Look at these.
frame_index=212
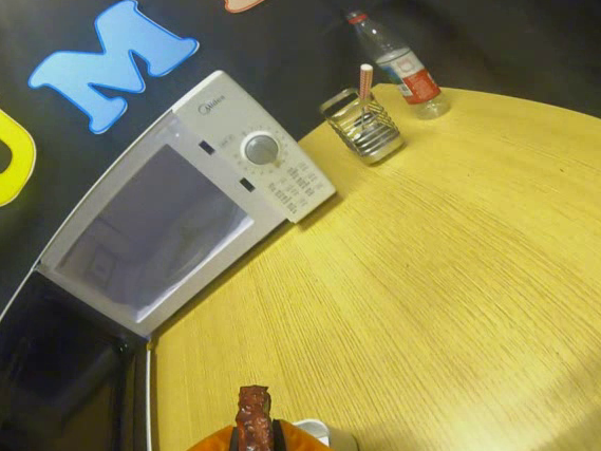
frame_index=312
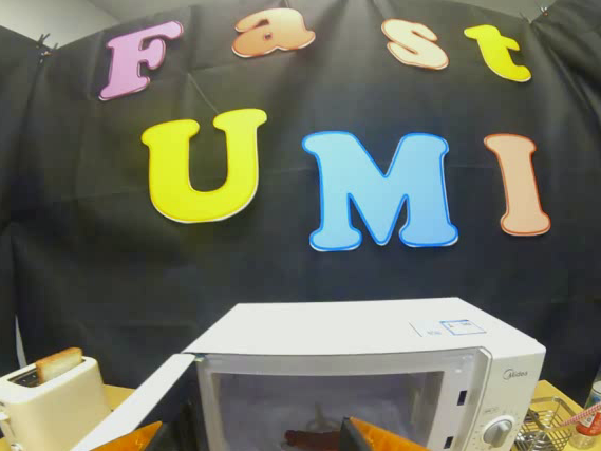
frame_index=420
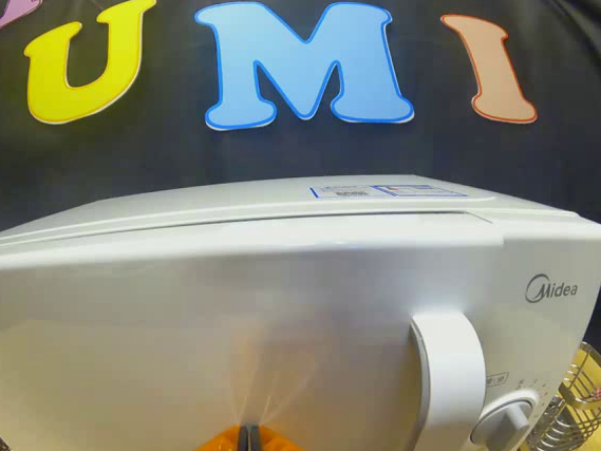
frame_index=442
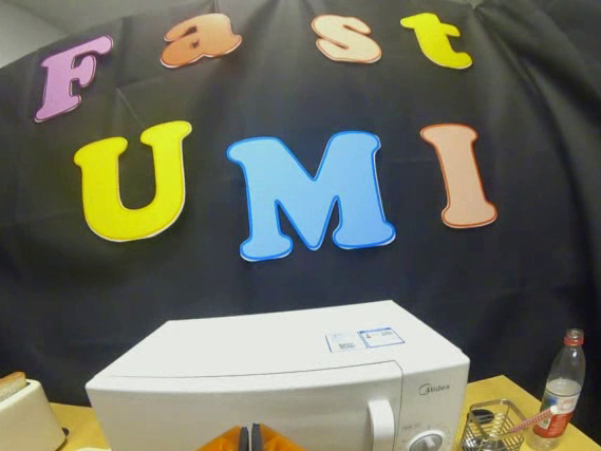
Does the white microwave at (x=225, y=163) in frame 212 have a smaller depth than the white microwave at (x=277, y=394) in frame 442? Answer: No
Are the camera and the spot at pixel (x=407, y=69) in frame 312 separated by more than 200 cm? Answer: No
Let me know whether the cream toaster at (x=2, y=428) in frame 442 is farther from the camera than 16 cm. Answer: Yes
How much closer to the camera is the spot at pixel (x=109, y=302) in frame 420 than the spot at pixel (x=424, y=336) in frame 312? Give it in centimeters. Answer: 21.1 cm
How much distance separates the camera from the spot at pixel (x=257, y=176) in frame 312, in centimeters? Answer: 77.2 cm
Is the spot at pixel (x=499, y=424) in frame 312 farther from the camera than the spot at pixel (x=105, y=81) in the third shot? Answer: No
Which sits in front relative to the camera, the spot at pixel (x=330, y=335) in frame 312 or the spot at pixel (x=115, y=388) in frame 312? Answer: The spot at pixel (x=330, y=335) in frame 312
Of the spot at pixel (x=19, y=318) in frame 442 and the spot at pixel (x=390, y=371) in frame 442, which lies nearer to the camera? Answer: The spot at pixel (x=390, y=371) in frame 442
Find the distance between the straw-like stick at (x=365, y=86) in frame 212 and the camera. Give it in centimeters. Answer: 38.3 cm
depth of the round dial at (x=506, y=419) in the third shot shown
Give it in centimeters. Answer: 11.3 cm
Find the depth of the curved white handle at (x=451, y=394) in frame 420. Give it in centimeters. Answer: 8.5 cm
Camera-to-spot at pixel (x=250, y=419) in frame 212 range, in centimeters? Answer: 9.8 cm
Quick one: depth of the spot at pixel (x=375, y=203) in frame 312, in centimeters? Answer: 75.0 cm
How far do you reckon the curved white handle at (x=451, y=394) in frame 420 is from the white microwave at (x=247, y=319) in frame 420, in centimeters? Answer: 7.1 cm
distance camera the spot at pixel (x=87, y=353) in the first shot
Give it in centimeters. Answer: 33.5 cm
